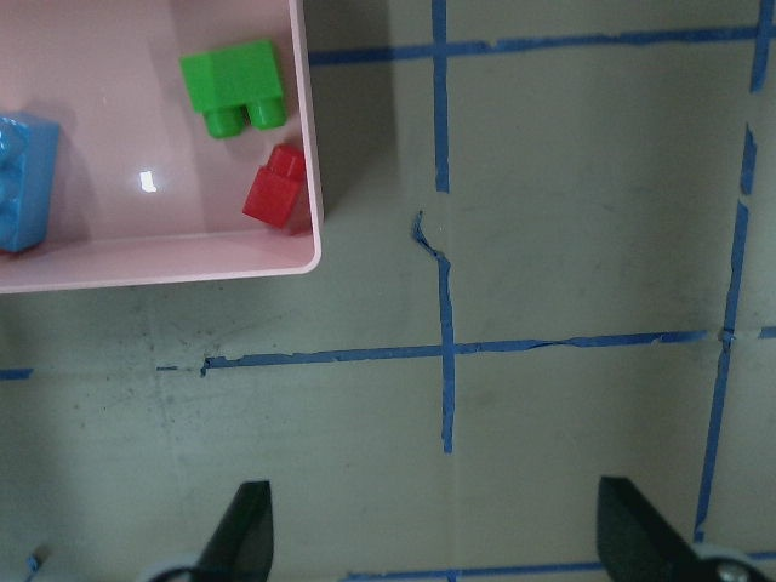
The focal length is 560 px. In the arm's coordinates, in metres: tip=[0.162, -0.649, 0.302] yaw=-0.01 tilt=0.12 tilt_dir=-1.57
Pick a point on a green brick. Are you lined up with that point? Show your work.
Green brick: pixel (233, 81)
Going straight down, the gripper lands at: (404, 274)
Error right in the image ~ -0.113 m
Error up in the image ~ 0.146 m
Image right, in the arm's axes = (cos(yaw), sin(yaw)) = (cos(-0.01), sin(-0.01)) = (1.000, -0.010)
Image up, in the arm's axes = (-sin(yaw), cos(yaw)) = (0.010, 1.000)
Move = error right * image right + error up * image up = -0.113 * (1.000, -0.010) + 0.146 * (0.010, 1.000) = (-0.112, 0.147) m
Goal = tip + move = (0.162, -0.649) + (-0.112, 0.147) = (0.050, -0.502) m
Distance to move = sqrt((-0.112)**2 + 0.147**2) = 0.185 m
Lined up (within 0.02 m)? 0.185 >= 0.02, so no
